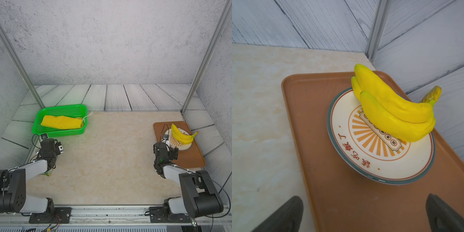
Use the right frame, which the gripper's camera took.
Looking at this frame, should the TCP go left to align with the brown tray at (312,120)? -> yes
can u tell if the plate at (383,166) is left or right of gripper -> right
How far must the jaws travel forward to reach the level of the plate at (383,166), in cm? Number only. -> 8.2
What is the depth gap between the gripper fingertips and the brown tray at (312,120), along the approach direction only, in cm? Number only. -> 13.5
